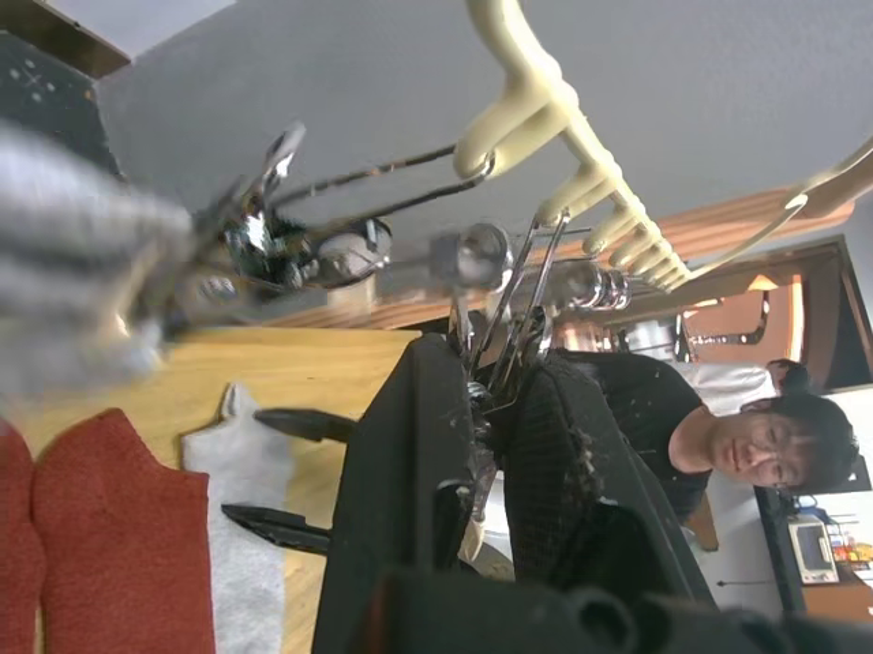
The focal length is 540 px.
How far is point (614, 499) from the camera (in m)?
0.062
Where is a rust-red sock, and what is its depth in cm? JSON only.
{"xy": [119, 518], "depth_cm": 29.0}
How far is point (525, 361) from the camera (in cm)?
8.7
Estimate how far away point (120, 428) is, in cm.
31.0
